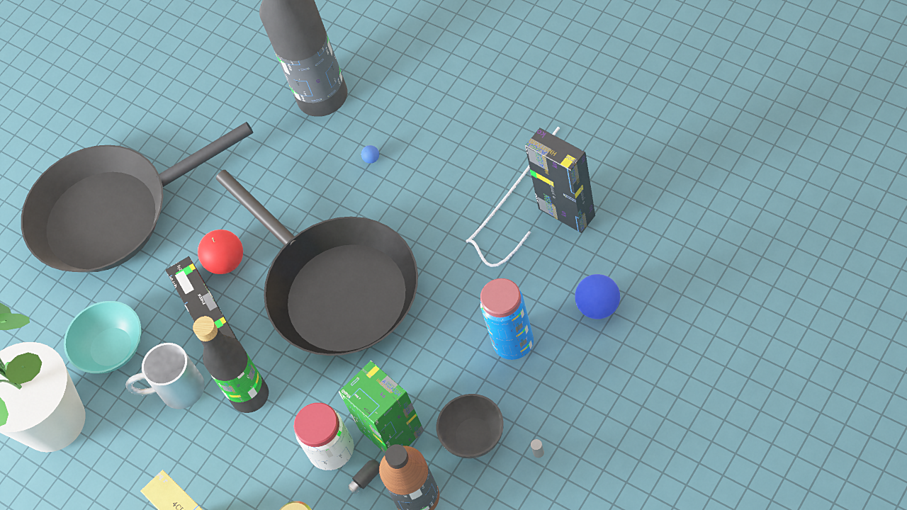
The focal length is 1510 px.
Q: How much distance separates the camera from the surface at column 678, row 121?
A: Its depth is about 240 centimeters.
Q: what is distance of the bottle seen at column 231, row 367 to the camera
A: About 215 centimeters.
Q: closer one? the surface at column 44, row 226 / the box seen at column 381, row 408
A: That's the box seen at column 381, row 408.
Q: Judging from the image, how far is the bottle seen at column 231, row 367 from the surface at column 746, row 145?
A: approx 87 centimeters
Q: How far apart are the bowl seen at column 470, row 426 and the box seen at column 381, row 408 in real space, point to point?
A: They're about 17 centimeters apart.
